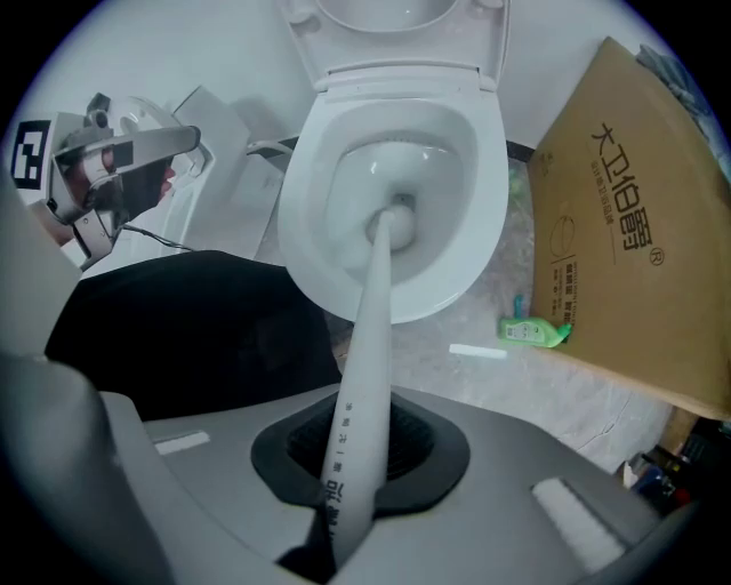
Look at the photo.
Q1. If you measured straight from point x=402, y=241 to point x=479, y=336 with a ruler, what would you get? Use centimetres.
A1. 48.6 centimetres

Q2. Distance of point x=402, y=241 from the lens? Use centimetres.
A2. 34.0 centimetres

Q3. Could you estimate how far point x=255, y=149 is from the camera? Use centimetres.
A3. 69.3 centimetres

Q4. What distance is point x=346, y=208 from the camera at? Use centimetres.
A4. 38.3 centimetres

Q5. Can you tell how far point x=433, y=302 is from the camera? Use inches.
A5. 7.6 inches

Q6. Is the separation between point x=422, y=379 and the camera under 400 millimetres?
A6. no

